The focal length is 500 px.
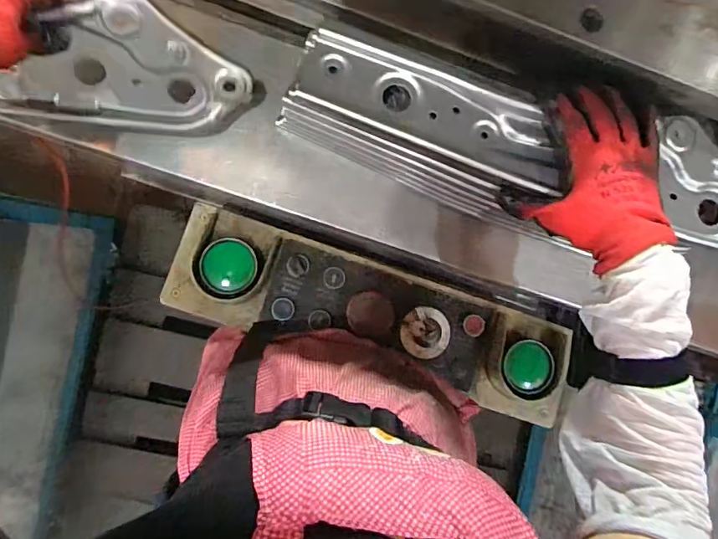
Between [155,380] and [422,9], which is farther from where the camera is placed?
[155,380]

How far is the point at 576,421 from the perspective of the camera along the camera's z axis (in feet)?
1.384

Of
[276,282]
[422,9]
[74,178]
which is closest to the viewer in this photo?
[422,9]

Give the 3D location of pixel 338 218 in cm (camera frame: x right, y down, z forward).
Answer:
(-2.2, -5.5, 54.2)

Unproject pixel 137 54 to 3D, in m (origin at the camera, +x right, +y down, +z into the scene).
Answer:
(-0.194, -0.188, 0.437)

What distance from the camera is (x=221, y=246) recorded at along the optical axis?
69.7 cm

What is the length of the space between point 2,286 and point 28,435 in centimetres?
64.5

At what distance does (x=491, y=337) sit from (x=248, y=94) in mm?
442

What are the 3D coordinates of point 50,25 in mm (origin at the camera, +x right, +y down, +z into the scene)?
(-248, -196, 402)

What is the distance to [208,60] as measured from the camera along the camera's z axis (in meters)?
0.452

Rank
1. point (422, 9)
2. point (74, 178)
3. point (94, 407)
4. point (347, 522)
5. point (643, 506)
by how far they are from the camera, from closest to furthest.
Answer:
point (347, 522) → point (643, 506) → point (422, 9) → point (74, 178) → point (94, 407)

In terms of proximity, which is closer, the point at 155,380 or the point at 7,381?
the point at 7,381

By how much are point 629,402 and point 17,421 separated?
1484 millimetres

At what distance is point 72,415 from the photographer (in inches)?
54.23

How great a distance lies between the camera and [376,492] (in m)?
0.278

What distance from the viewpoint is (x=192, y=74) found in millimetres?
458

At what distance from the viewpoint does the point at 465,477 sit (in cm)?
30.6

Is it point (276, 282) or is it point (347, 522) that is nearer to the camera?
point (347, 522)

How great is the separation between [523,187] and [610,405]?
19.2 cm

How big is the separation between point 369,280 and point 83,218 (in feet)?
3.196

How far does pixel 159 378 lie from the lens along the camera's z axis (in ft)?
4.761

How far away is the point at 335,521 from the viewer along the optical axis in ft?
0.830

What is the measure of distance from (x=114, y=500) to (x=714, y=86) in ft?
5.331
